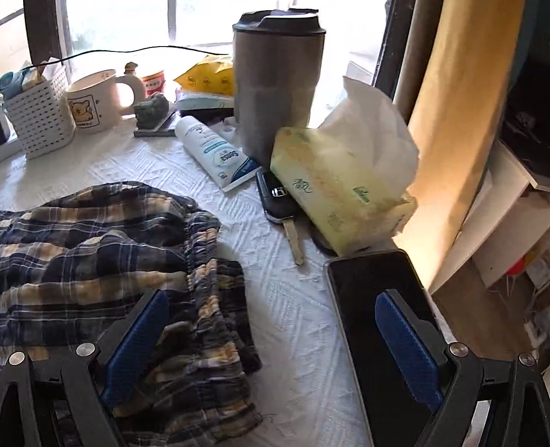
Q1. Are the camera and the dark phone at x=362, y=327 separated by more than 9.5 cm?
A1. Yes.

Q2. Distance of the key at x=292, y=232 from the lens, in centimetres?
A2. Approx. 23.6 cm.

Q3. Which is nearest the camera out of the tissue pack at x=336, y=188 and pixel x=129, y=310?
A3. Pixel x=129, y=310.

